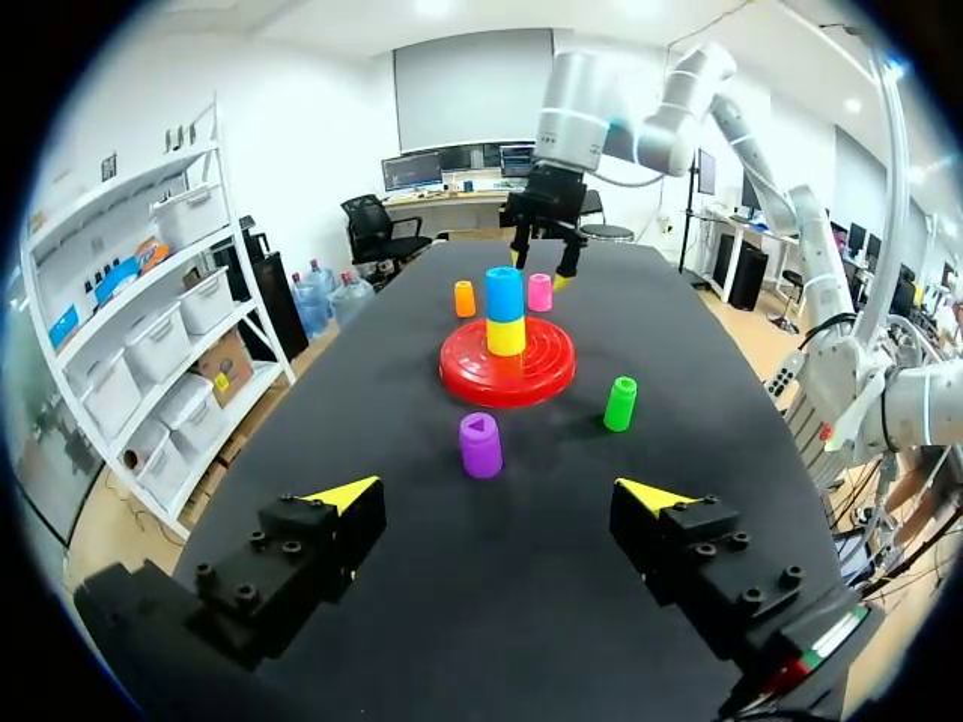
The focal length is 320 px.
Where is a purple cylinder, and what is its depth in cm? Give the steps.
Location: (482, 445)
Edges: (459, 445), (501, 445)
Apparent size = 501 − 459 = 42 px
Actual size ≈ 3.5 cm
Distance = focal length × actual size ÷ apparent size = 320 × 3.5 ÷ 42 = 26.7 cm
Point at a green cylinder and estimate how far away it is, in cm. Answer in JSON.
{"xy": [620, 403], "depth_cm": 28.8}
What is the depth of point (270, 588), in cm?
4.0
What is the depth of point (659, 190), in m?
2.769
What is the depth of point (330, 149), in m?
2.089
